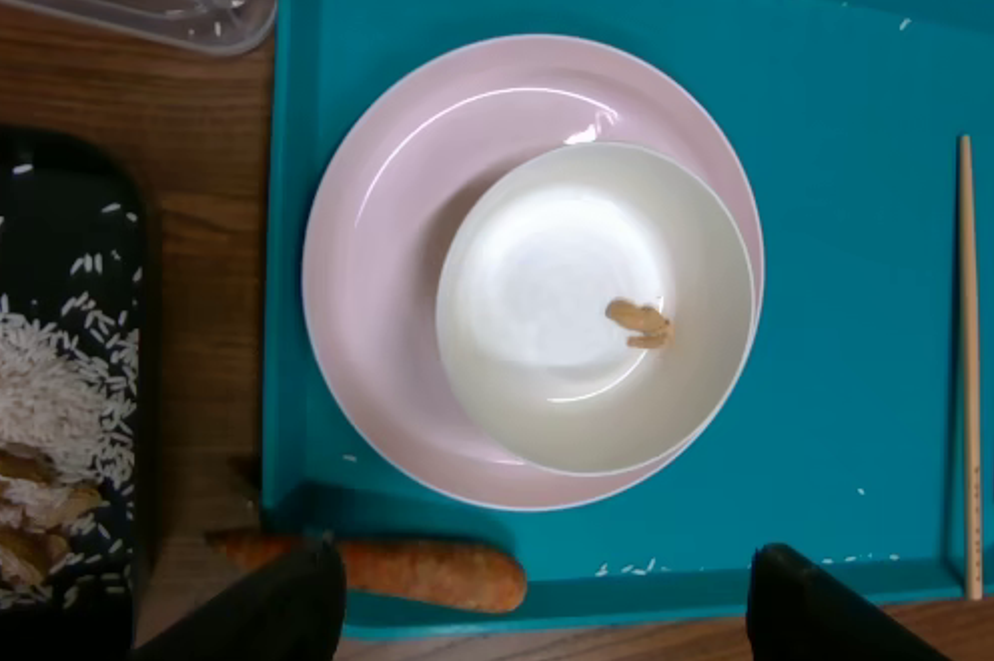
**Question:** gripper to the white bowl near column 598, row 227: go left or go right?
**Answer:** Should be right.

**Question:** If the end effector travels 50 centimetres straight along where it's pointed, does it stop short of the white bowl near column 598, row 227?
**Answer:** Nope

